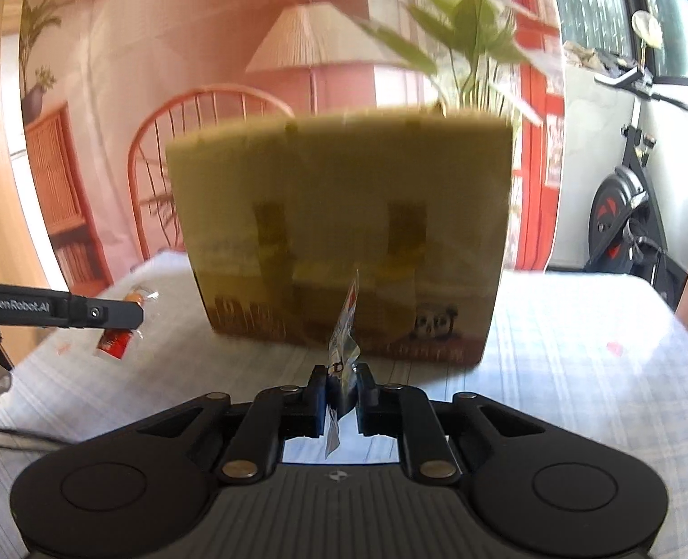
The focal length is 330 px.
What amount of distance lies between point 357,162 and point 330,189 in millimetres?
29

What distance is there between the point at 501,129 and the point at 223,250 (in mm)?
252

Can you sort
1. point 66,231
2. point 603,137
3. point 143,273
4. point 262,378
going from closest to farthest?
point 262,378, point 143,273, point 66,231, point 603,137

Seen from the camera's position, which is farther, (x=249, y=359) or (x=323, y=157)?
(x=249, y=359)

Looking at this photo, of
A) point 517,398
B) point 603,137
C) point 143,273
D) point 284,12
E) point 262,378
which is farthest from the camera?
point 603,137

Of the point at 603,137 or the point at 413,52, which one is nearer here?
the point at 413,52

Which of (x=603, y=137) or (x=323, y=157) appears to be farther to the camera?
(x=603, y=137)

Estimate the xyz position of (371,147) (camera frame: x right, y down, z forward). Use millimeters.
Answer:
(19, -90, 216)

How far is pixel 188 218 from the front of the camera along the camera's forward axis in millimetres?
296

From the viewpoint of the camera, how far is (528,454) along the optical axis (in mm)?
54

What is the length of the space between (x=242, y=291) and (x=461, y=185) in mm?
220

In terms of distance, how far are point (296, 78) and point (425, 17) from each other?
25.5 centimetres

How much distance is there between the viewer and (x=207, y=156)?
25.5 cm

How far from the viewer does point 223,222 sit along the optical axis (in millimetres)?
284

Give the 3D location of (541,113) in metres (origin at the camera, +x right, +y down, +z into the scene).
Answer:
(0.380, -0.321, 0.508)

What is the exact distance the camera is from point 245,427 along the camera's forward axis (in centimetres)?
7.0

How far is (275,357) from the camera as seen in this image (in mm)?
326

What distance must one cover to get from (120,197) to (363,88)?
1.762 ft

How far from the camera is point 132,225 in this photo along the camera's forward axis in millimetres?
626

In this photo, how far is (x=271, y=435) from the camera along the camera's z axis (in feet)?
0.22

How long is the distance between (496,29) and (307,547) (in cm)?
68.9

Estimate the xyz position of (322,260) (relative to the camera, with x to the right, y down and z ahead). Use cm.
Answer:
(-1.7, -1.5, 27.1)

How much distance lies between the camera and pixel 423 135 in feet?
0.66
